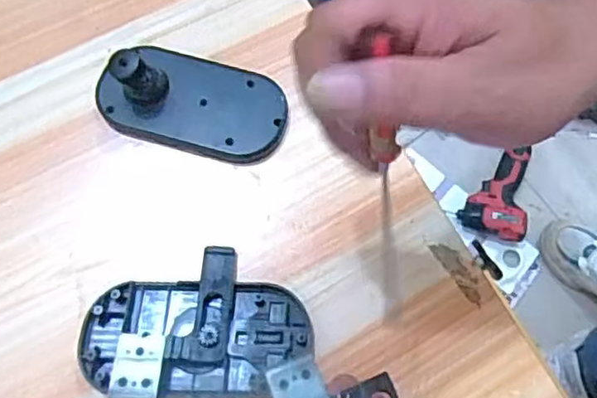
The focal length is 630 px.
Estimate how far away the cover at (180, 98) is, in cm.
40.8
